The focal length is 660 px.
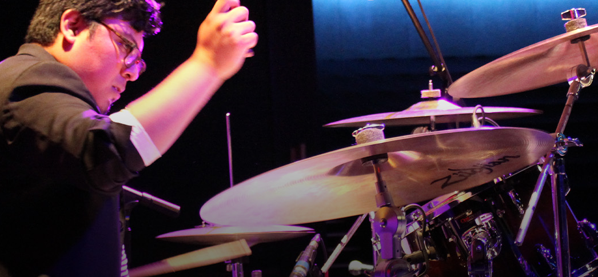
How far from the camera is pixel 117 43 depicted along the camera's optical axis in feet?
4.93

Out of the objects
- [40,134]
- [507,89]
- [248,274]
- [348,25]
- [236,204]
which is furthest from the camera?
[348,25]

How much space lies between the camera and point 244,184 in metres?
1.66

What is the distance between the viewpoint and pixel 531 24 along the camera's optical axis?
251 inches

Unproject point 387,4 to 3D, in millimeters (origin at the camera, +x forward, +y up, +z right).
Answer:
(6089, 1253, 835)

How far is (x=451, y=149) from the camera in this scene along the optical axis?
1.77m

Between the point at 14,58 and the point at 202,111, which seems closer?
the point at 14,58

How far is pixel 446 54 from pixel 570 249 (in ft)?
13.6

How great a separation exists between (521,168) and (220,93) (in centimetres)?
236

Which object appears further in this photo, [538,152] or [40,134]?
[538,152]

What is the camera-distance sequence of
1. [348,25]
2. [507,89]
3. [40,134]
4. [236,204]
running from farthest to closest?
[348,25]
[507,89]
[236,204]
[40,134]

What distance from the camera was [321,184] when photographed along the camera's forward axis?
6.12ft

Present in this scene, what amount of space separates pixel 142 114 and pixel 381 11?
5079 mm

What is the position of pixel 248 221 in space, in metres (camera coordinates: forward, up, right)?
(1.98, -0.25, -0.14)

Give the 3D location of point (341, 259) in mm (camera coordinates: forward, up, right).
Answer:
(5038, -930, 332)

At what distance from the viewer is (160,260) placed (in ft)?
12.9

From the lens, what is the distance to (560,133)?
6.70 feet

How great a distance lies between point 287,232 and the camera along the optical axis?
2.53 metres

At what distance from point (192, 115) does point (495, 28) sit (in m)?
5.57

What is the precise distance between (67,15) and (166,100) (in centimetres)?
39

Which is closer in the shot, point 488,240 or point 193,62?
point 193,62

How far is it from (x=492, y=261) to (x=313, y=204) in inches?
26.3

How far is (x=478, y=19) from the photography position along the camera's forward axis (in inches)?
249
